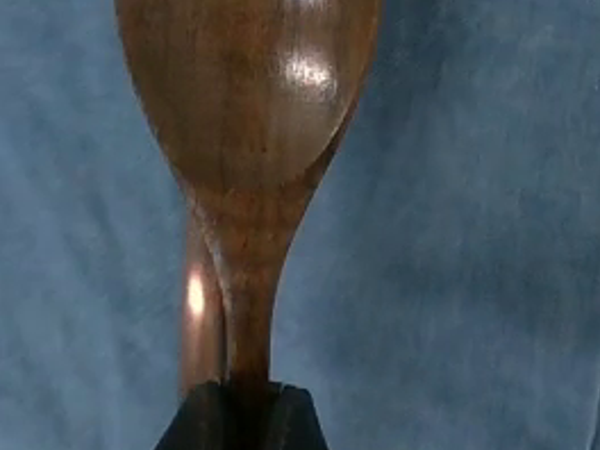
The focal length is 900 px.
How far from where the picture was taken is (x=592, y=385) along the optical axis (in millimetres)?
156

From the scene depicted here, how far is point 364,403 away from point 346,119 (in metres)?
0.08

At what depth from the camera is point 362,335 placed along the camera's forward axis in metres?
0.17

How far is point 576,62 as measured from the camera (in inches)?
5.25

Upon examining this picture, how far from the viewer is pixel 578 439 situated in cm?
16.2

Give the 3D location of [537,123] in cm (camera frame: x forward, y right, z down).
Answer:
(14.0, 3.7, -1.5)

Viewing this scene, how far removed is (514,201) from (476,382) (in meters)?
0.04

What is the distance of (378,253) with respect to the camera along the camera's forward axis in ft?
0.53

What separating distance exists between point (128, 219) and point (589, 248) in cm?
8.5

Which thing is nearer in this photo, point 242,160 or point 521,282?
point 242,160

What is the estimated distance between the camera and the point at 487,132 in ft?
0.47

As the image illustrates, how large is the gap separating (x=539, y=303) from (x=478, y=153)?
0.03 m

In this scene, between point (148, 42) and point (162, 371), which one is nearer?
point (148, 42)

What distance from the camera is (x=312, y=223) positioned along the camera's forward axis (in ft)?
0.53

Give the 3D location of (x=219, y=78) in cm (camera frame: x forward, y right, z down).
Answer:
(11.4, -1.0, -1.8)

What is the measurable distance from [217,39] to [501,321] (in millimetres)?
75

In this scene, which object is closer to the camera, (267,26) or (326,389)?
(267,26)

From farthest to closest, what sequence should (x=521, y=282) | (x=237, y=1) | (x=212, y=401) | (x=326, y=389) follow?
(x=326, y=389) → (x=521, y=282) → (x=212, y=401) → (x=237, y=1)

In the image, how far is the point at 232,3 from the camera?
0.11 meters

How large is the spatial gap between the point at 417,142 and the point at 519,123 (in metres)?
0.02

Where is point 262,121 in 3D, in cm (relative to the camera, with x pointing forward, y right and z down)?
(11.5, -0.5, -1.3)

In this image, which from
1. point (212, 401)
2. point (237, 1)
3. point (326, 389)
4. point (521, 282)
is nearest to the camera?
point (237, 1)

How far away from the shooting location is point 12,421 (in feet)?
0.67
